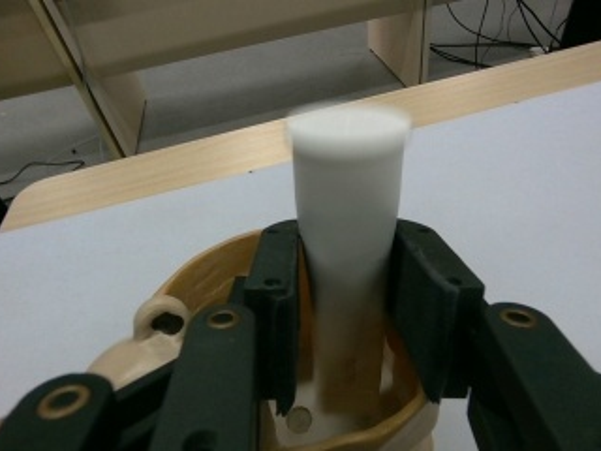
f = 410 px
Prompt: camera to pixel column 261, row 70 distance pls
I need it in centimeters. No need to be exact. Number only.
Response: 204

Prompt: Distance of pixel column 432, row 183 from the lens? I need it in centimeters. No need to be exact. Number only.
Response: 25

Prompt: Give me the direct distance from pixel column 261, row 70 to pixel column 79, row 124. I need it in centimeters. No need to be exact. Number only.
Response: 89

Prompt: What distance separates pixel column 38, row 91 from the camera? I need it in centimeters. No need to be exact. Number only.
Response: 137

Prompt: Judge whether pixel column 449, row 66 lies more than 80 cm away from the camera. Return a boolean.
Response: True

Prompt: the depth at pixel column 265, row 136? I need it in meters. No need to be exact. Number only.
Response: 0.35

